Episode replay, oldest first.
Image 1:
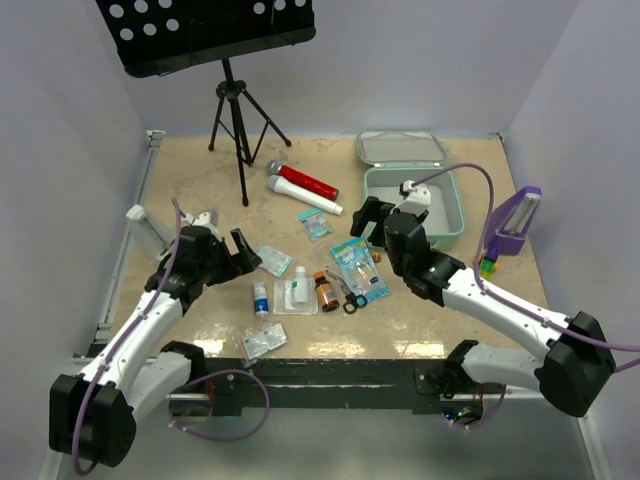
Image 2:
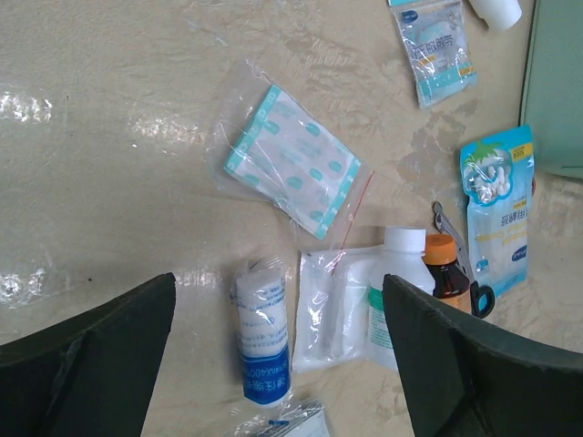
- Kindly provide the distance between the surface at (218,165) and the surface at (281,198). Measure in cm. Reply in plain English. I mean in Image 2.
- 4.5 cm
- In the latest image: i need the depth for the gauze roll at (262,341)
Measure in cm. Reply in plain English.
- About 21.4 cm.
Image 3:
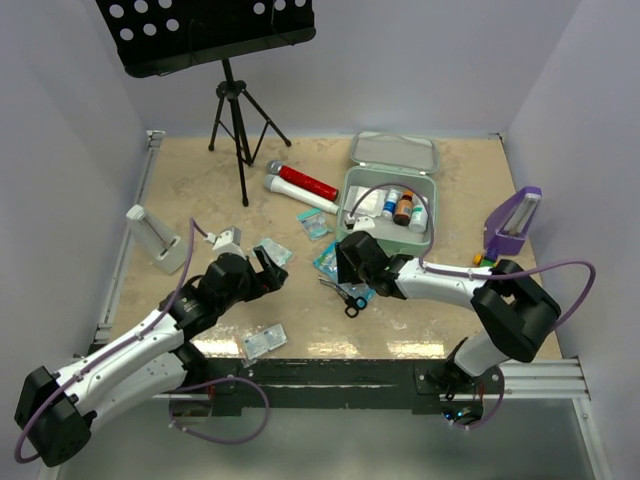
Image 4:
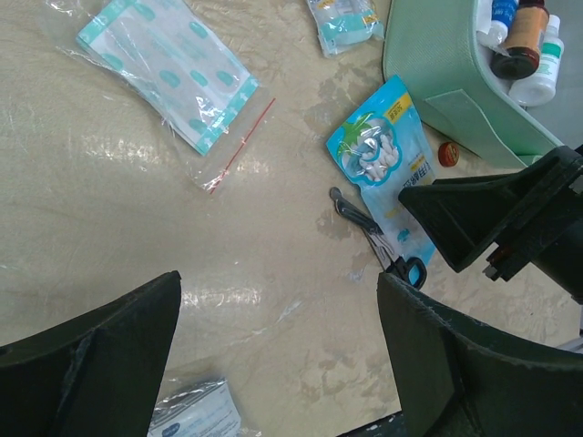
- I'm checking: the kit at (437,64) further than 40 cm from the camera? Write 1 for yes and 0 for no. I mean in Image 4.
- 0
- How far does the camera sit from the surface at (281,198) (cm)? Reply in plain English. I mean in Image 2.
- I'd estimate 23.0 cm.
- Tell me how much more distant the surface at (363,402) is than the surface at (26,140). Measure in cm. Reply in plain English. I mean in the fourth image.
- Just about 14.5 cm.
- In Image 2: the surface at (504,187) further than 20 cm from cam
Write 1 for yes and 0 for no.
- 1
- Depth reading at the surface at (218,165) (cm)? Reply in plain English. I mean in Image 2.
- About 21.6 cm.
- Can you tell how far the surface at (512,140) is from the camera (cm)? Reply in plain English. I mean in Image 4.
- 34.0 cm or so.
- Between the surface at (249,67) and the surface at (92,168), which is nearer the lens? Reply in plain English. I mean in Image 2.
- The nearer one is the surface at (92,168).
